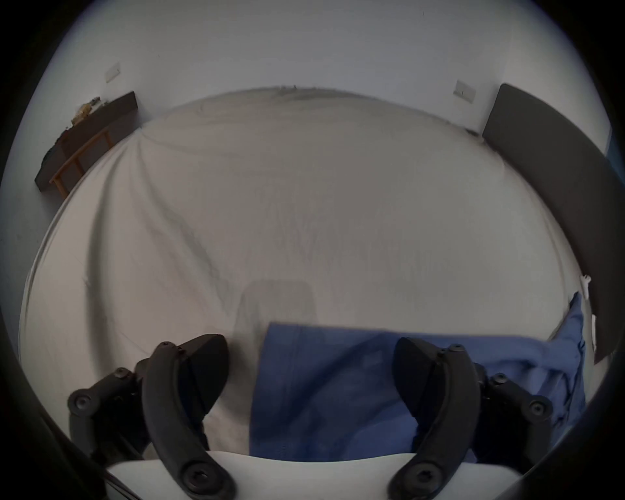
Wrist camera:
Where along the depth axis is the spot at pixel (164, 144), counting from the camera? Depth: 269 millimetres.
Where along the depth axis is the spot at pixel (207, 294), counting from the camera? Depth: 113 millimetres.
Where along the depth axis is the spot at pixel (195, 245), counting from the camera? Depth: 136 millimetres.
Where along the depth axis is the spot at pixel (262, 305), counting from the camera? Depth: 114 millimetres.
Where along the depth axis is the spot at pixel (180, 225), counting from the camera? Depth: 147 millimetres.
